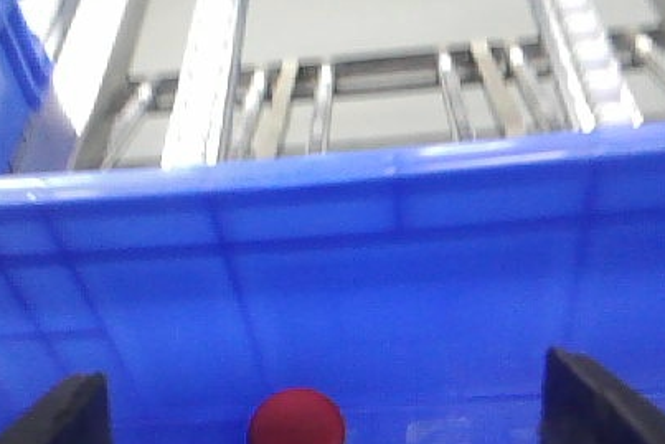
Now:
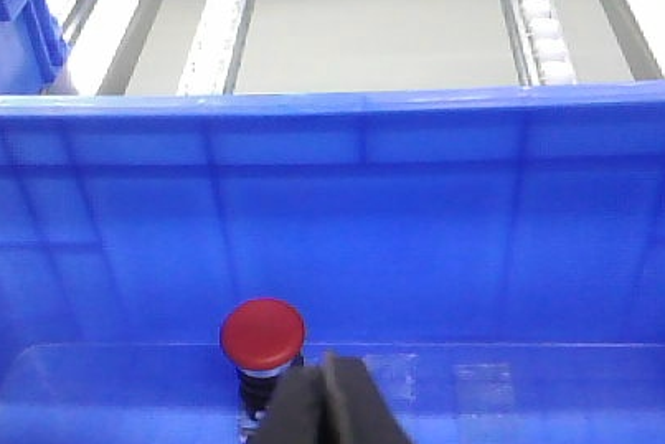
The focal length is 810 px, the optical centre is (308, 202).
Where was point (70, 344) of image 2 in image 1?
hidden
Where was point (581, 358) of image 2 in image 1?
hidden
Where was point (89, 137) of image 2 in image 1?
[78, 225]
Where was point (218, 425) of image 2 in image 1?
out of view
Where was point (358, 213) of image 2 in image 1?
[396, 282]
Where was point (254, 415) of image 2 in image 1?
out of view
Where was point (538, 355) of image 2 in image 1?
hidden
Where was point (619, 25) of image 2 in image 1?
out of view
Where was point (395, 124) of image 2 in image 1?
[436, 189]
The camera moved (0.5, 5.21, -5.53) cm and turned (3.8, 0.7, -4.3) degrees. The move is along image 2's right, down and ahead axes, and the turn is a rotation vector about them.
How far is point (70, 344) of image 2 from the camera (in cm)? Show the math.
In image 1: hidden, so can't triangulate
Estimated depth ≈ 46.5 cm
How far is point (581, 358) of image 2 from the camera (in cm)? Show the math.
In image 1: hidden, so can't triangulate
Estimated depth ≈ 43.6 cm
